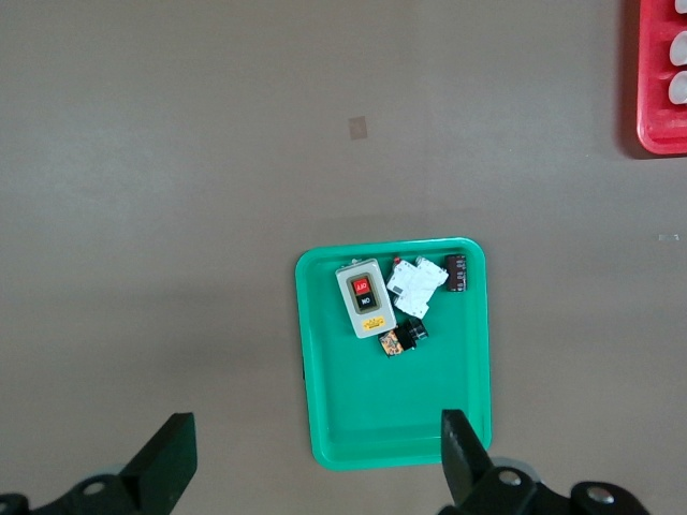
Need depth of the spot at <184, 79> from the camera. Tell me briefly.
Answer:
Estimated at 56.7 centimetres.
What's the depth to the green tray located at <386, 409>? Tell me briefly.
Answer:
The green tray located at <386, 409> sits about 63.1 centimetres away.
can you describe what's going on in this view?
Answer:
a green tray sits on a plain grey-brown surface, holding a few small items including a light grey box with red and black buttons and a white plastic-looking part. part of a red tray with white round things in it shows at the top right corner. black gripper parts poke in along the bottom edge.
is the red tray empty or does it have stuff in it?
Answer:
it has stuff in it
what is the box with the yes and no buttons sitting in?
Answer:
the green tray
